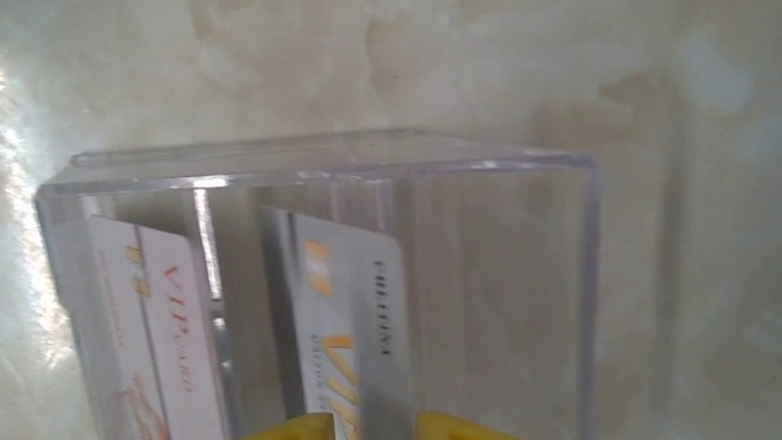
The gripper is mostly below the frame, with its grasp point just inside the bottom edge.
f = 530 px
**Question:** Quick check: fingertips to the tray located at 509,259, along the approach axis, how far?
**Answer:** 6.7 centimetres ahead.

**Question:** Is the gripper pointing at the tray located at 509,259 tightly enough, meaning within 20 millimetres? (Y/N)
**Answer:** N

